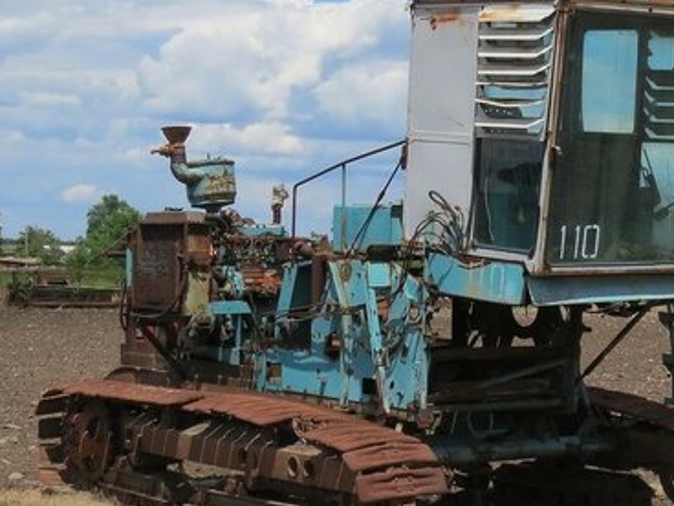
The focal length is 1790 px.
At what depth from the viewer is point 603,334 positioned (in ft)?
128

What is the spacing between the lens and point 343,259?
1322 cm

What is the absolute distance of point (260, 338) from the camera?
14523mm

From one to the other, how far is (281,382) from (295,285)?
0.77 metres

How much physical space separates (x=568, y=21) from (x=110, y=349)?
2337 cm

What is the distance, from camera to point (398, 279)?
1280 centimetres

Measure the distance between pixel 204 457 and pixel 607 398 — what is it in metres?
3.22

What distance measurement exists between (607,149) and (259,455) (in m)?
3.26

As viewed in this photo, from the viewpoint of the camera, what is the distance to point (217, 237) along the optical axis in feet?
50.4

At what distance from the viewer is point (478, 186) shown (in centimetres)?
1260

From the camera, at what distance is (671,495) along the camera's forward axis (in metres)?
13.5

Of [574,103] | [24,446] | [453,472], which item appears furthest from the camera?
[24,446]

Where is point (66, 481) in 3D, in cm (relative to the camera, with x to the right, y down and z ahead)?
(-232, 197, 1573)

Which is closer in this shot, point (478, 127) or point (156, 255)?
point (478, 127)

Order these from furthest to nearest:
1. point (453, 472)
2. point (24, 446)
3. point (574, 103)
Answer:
1. point (24, 446)
2. point (453, 472)
3. point (574, 103)

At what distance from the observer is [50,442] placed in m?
16.0

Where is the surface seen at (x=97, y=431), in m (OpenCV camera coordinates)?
(-2.00, 1.50, 15.28)

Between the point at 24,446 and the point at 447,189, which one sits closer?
the point at 447,189

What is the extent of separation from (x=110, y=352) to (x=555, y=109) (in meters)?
22.2

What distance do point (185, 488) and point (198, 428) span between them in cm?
63

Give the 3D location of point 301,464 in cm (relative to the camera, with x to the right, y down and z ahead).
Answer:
(-24, 143, 1221)

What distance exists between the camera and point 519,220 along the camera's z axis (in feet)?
40.7
